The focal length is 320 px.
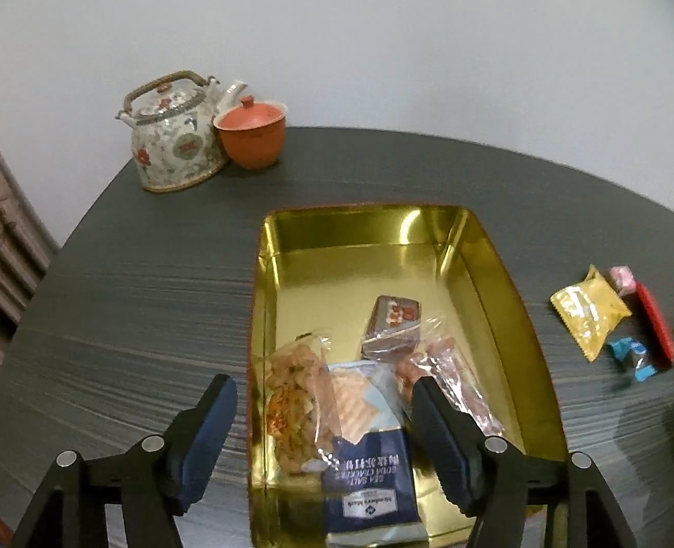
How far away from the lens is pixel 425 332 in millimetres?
180

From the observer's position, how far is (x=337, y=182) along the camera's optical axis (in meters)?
0.35

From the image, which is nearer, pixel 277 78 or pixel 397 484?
pixel 397 484

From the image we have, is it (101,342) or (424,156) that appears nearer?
(101,342)

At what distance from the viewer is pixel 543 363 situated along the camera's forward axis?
0.16 m

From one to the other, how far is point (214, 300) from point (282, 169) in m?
0.20

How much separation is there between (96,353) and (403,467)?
9.89 inches

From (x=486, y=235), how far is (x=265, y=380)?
0.624 feet

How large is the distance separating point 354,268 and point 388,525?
0.19 metres

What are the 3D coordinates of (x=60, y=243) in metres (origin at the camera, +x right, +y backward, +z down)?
(-0.801, -0.667, -0.106)

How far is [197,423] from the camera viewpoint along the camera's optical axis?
7.7 cm

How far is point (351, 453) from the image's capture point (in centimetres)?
15.7

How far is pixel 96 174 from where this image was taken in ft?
1.65

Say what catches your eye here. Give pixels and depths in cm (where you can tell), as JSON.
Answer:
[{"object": "orange lidded cup", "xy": [251, 132], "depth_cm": 31.3}, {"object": "gold tin", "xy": [492, 276], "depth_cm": 22.3}, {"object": "flowered teapot", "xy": [171, 136], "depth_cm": 30.1}, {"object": "pinkish wrapped snack", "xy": [455, 375]}, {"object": "small brown packet", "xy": [394, 316], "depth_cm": 20.5}, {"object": "navy cracker packet", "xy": [373, 494], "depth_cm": 14.1}]

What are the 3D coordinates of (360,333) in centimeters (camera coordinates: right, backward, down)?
(1.7, -22.7, 4.3)

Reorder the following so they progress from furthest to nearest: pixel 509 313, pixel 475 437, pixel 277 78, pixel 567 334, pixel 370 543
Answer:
pixel 277 78 → pixel 567 334 → pixel 509 313 → pixel 370 543 → pixel 475 437

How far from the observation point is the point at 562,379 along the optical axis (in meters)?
0.20

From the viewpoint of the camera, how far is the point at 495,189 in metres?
0.36
